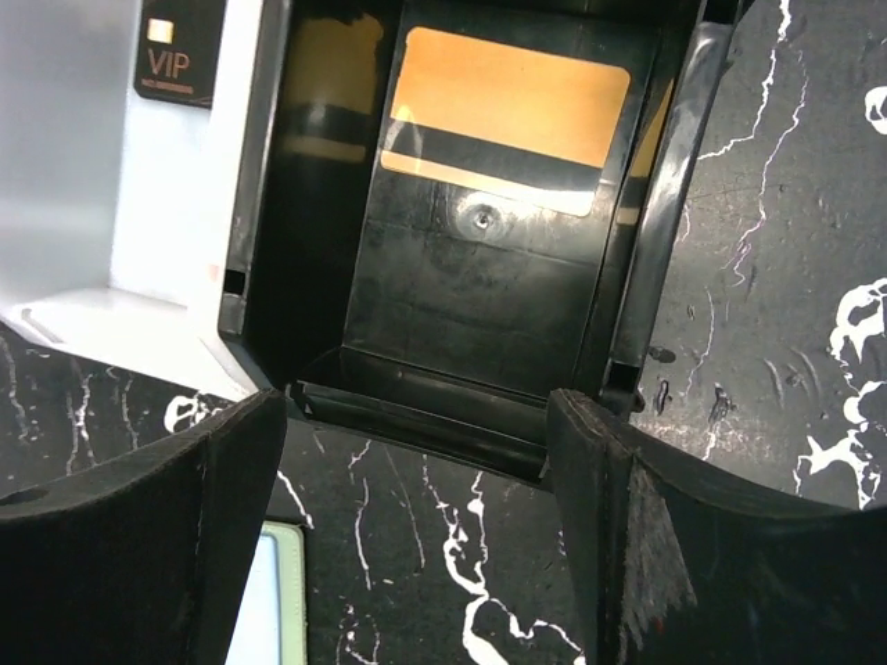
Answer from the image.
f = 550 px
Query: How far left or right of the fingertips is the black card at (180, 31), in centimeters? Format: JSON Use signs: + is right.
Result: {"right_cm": -10.2}
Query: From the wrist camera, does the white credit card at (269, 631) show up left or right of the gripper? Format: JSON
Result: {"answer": "left"}
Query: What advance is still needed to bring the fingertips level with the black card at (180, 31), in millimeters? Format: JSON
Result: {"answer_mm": 169}
